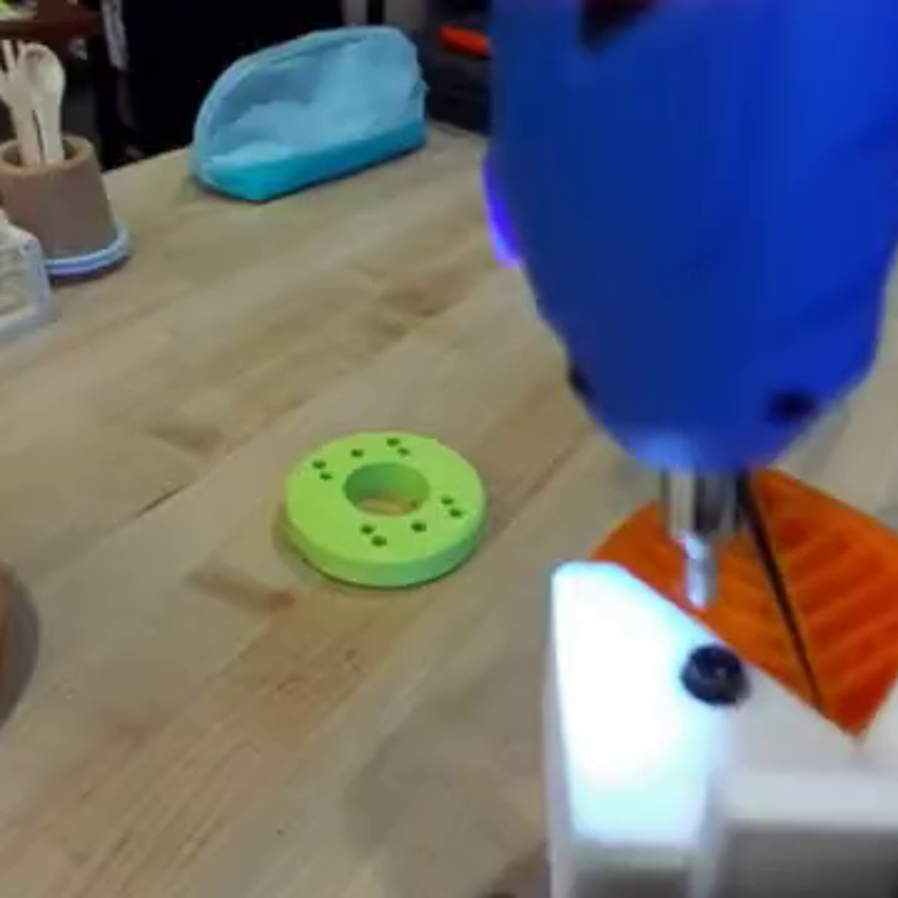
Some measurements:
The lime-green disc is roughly 8.6 cm across.
